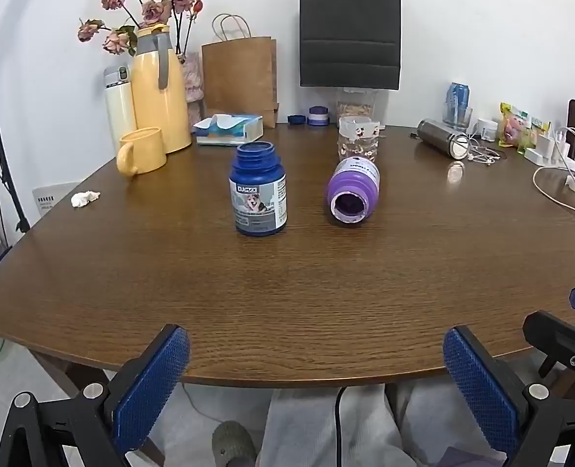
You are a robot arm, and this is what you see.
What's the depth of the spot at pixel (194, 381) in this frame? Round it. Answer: 20cm
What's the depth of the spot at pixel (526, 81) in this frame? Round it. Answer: 70cm
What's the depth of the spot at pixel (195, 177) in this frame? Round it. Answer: 52cm
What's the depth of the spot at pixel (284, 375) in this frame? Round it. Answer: 20cm
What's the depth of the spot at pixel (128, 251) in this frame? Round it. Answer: 34cm
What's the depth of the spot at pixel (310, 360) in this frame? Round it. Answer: 21cm
